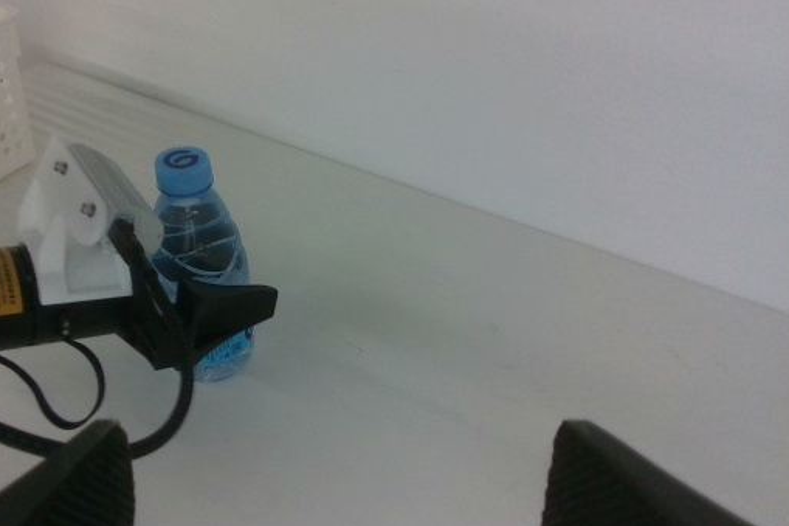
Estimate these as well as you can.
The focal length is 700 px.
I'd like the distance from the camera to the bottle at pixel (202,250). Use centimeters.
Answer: 41 centimeters.
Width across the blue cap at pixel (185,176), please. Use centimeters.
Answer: 3 centimeters or so.
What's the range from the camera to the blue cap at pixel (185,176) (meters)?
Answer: Around 0.39 meters.
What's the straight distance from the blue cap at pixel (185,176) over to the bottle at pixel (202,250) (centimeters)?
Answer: roughly 5 centimeters
